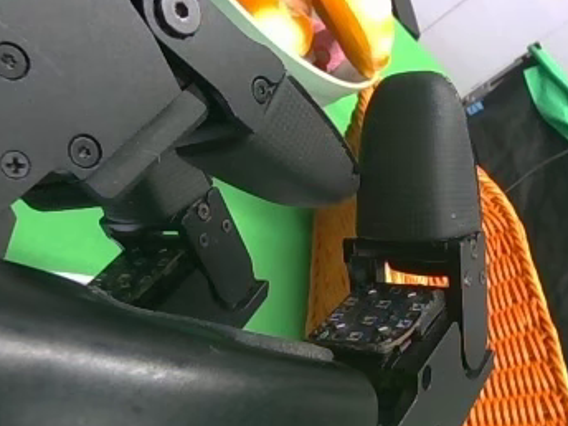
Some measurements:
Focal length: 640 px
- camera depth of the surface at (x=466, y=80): 265 centimetres
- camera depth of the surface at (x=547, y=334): 43 centimetres
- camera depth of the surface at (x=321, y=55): 37 centimetres
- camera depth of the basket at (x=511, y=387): 42 centimetres
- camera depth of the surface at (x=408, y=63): 84 centimetres
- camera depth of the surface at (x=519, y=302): 45 centimetres
